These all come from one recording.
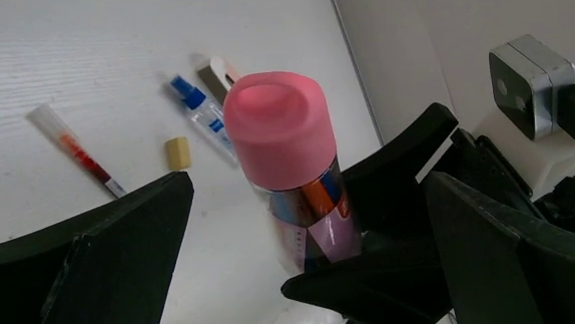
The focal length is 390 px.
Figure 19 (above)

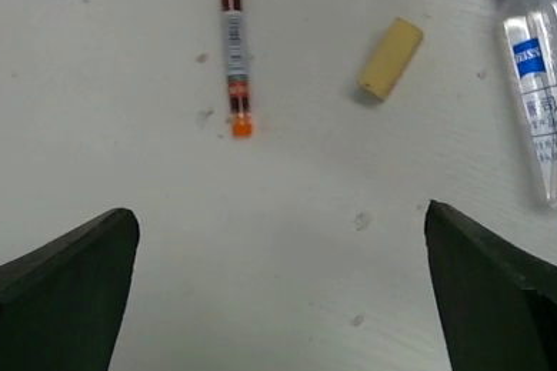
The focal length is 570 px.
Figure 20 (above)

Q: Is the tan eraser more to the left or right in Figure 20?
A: right
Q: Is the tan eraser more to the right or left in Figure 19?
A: left
